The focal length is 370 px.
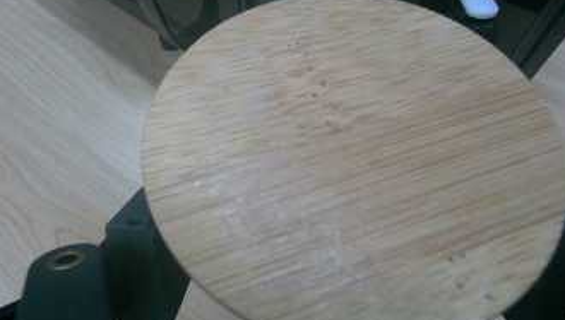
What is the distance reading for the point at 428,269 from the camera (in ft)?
0.198

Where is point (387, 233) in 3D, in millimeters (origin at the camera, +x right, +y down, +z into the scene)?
(18, 13, 63)

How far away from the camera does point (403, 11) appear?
0.292ft

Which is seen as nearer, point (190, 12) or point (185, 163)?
point (185, 163)

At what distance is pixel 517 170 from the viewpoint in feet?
0.226

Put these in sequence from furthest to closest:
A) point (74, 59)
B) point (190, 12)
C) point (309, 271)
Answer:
point (74, 59), point (190, 12), point (309, 271)

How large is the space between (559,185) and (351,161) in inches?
1.52

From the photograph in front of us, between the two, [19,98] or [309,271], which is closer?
[309,271]

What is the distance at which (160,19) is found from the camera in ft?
0.580

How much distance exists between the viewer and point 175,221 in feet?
0.213

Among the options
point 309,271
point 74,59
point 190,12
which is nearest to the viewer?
point 309,271

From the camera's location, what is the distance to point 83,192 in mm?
211

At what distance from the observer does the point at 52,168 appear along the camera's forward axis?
0.219 meters

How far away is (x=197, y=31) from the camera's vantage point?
203 mm

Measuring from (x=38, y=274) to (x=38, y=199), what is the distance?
169 millimetres

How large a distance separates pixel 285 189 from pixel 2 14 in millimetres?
328

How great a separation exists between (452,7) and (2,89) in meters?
0.274

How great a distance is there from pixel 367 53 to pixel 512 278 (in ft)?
0.172

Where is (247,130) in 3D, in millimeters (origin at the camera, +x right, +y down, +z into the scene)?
(-7, -6, 74)

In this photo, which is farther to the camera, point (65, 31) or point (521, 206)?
point (65, 31)

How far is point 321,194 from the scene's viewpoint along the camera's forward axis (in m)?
0.067

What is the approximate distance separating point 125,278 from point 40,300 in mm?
17

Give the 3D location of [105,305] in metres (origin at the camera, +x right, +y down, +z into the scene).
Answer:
(-0.028, 0.023, 0.061)
